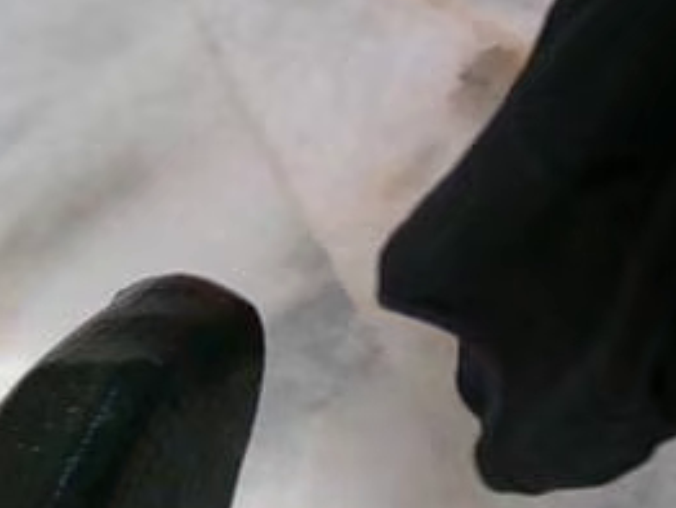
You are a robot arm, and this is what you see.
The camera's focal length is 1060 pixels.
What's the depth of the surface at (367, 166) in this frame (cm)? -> 79.8 cm from the camera.
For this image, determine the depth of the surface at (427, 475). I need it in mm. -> It's roughly 713 mm from the lens.
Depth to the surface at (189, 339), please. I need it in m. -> That's 0.086 m.
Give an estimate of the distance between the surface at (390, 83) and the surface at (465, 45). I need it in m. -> That's roughly 0.078 m.
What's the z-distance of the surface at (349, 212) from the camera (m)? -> Around 0.780 m.
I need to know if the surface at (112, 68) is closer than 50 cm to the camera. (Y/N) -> N.
